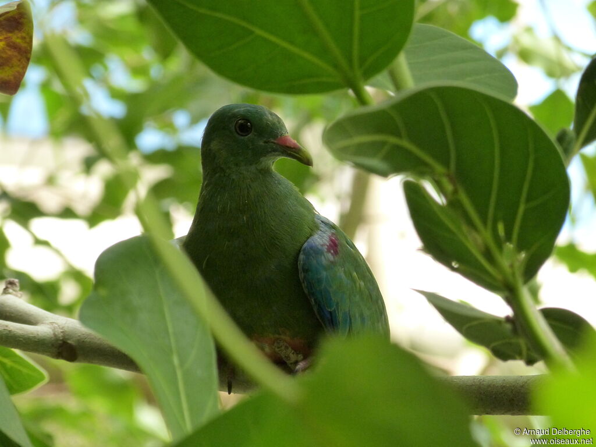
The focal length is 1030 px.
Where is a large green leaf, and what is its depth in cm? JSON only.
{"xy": [467, 174], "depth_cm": 48.4}
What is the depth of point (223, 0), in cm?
47.8
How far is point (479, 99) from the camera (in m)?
0.46
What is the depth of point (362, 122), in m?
0.46
